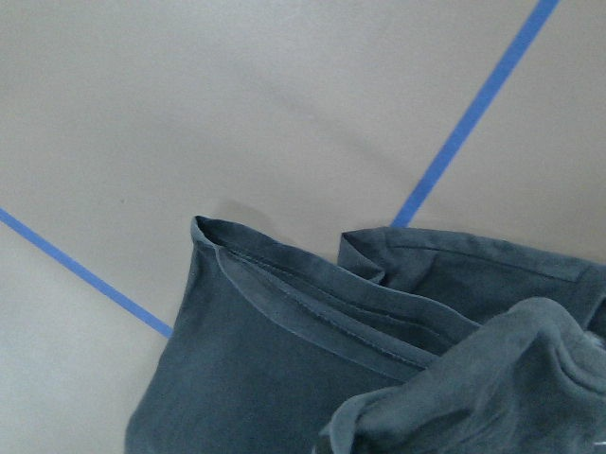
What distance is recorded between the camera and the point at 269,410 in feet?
1.086

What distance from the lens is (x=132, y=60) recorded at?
1.051 ft

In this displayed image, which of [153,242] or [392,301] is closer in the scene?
[392,301]

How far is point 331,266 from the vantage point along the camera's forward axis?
0.303m

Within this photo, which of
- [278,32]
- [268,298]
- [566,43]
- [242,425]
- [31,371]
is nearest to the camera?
[566,43]

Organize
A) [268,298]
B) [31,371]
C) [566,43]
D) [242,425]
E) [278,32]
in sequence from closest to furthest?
1. [566,43]
2. [278,32]
3. [268,298]
4. [242,425]
5. [31,371]

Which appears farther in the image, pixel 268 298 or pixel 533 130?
pixel 268 298

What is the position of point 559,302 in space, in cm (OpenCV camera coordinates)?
(15.9, 4.8, 27.3)

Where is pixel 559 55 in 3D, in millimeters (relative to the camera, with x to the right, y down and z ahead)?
(150, -101, 257)

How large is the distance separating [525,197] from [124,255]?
294mm

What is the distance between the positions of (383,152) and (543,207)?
105 millimetres

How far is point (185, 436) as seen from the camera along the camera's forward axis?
0.350m

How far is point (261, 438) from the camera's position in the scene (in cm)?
33.6

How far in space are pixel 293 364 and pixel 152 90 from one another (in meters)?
0.226

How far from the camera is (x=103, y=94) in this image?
32.9 cm

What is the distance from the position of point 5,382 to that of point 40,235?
15.2 cm

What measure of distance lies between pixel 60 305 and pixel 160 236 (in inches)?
4.60

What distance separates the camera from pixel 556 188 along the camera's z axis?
10.61 inches

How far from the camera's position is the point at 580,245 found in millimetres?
271

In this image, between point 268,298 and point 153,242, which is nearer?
point 268,298

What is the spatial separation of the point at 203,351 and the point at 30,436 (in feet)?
0.695

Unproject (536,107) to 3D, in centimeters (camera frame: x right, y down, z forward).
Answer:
(14.0, -7.2, 26.5)

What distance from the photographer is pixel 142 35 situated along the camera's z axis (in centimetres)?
31.5
